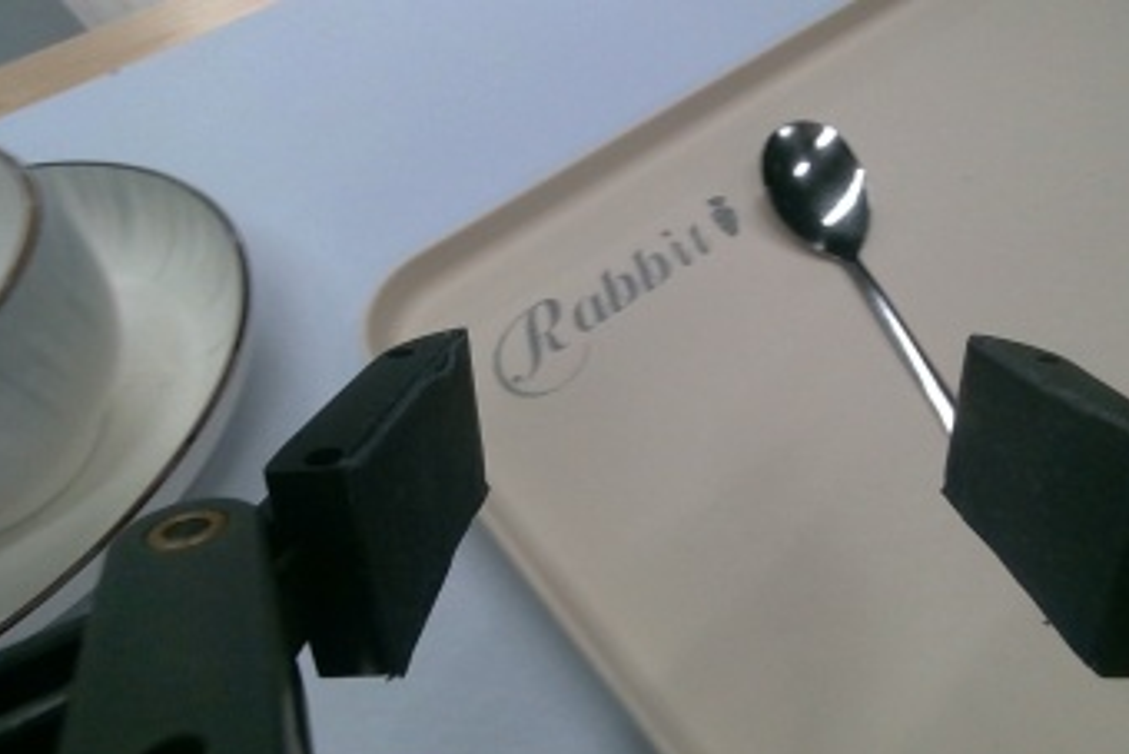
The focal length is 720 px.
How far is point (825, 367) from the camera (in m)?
0.208
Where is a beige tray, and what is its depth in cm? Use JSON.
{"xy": [1090, 137], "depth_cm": 25.7}
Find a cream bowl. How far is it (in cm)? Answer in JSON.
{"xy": [38, 303], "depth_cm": 15.7}
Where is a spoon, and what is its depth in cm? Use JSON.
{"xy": [811, 171], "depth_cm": 23.7}
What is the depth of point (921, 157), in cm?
25.6
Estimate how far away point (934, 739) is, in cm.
15.5
